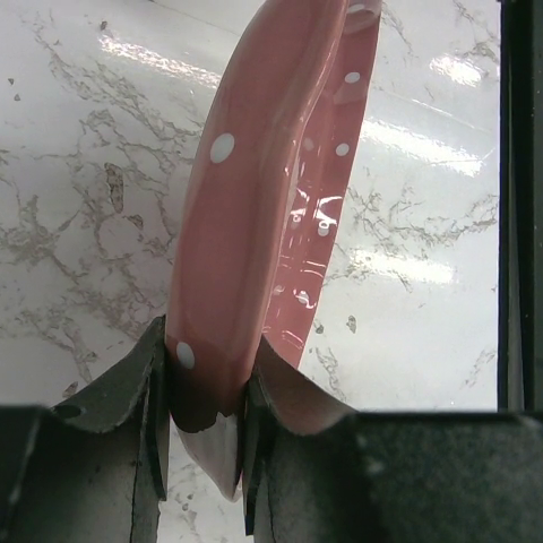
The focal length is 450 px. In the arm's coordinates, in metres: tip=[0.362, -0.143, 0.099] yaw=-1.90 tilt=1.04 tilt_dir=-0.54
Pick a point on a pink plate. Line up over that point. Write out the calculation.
Pink plate: pixel (275, 157)
Going straight down, the gripper lands at: (150, 328)
Offset right in the picture ≈ -0.007 m (measured in the arm's xy plane; from this camera angle, the point appears right of the landing spot)
Offset up in the picture ≈ 0.035 m
Picture right, in the arm's axes = (cos(yaw), sin(yaw)) = (cos(-1.90), sin(-1.90)) = (-0.323, -0.946)
Picture up, in the arm's axes = (-sin(yaw), cos(yaw)) = (0.946, -0.323)
Move = offset right · picture right + offset up · picture up = -0.007 · (-0.323, -0.946) + 0.035 · (0.946, -0.323) = (0.035, -0.005) m
Target = tip + move = (0.362, -0.143) + (0.035, -0.005) = (0.397, -0.148) m
Distance to move = √(0.035² + (-0.005)²) = 0.035 m
Lined up to begin with (within 0.02 m)? 0.035 ≥ 0.02, so no
